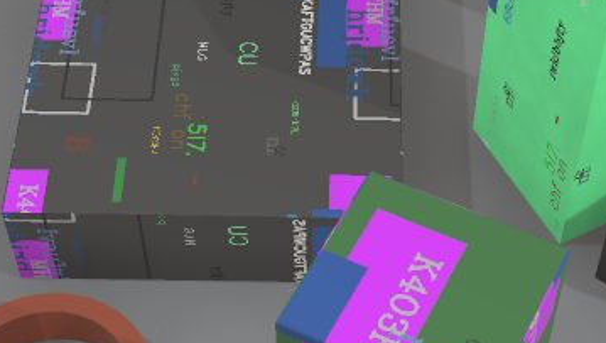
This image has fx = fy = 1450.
Measured from the camera, point x=70, y=198 is 66.8cm away.
In camera coordinates, point x=132, y=71 has a depth of 71.6cm.
Point x=270, y=122 and point x=70, y=198 are 10.1cm apart.
Looking through the camera, point x=524, y=266 is about 47.3cm away.
The photo places point x=81, y=14 at a depth of 74.0cm.
